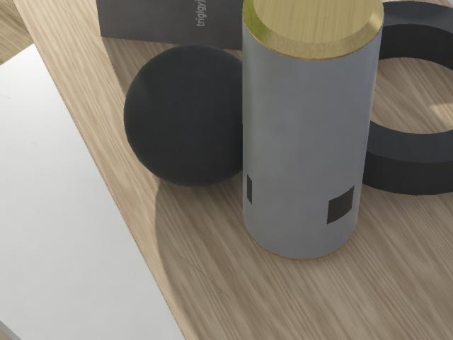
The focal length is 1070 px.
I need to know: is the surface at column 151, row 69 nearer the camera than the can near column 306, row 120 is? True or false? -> False.
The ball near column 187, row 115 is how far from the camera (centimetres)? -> I'd say 46.5 centimetres.
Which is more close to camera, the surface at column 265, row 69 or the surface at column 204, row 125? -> The surface at column 265, row 69 is in front.
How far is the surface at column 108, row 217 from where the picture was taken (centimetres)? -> I'd say 50.5 centimetres.
